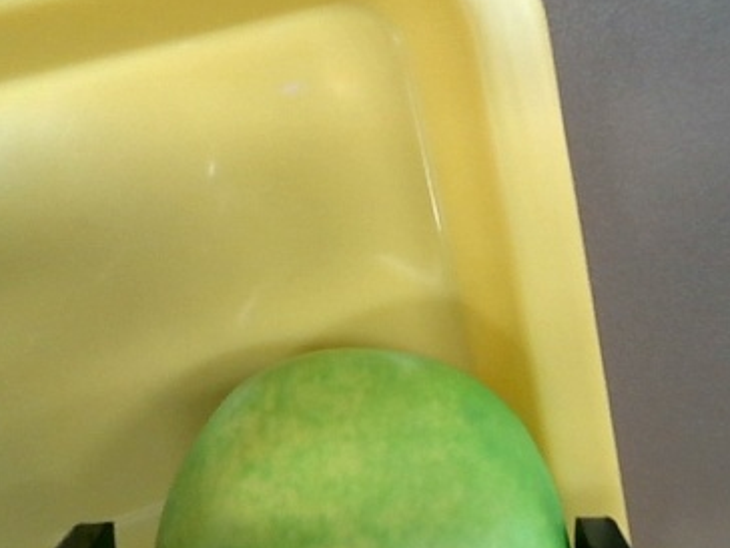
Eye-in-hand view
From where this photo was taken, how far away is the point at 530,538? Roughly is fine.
13 cm
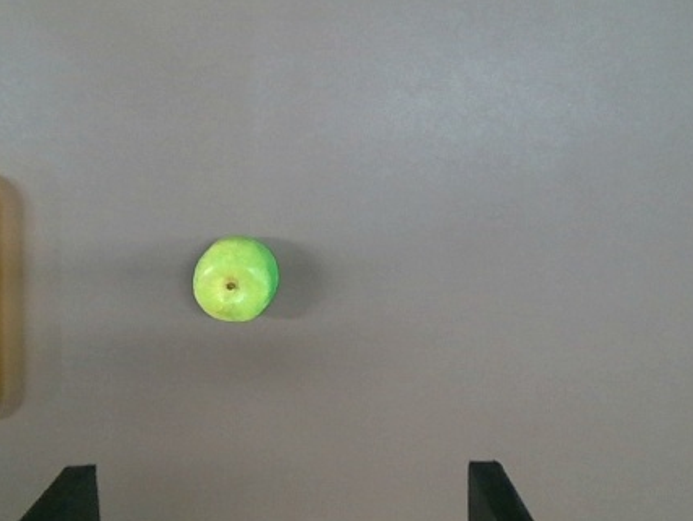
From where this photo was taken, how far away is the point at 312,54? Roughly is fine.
61 cm
